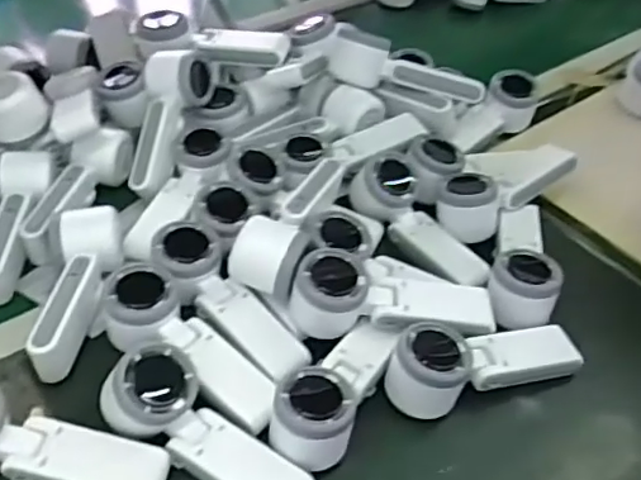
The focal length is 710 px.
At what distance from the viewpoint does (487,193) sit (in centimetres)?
67.8

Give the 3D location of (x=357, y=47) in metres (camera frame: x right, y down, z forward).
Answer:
(0.040, -0.207, 0.763)

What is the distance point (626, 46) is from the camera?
3.248ft

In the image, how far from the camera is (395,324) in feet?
1.86

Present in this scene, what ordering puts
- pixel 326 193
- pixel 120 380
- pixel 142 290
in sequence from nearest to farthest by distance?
pixel 120 380
pixel 142 290
pixel 326 193

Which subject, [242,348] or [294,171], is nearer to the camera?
[242,348]

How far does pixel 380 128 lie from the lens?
2.457 feet

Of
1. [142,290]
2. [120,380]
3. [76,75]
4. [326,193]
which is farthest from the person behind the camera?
[76,75]

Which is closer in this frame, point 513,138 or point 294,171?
point 294,171

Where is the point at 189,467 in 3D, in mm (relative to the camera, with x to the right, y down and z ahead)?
(-91, 158, 496)

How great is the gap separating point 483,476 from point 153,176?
0.41 meters

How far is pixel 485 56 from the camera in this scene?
1.30 meters

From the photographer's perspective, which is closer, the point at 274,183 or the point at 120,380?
the point at 120,380

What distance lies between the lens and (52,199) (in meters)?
0.65

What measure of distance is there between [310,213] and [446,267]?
0.14m

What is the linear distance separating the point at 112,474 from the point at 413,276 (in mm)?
293

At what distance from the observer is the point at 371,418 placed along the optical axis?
55.9 centimetres

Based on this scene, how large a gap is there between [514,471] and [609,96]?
57.6 centimetres

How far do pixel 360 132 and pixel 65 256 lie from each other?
0.32 meters

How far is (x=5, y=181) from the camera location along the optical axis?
26.18 inches

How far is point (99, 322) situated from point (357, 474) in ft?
0.79

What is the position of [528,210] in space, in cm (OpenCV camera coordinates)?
(20.8, -2.9, 70.7)

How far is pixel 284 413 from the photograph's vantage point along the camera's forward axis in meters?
0.49
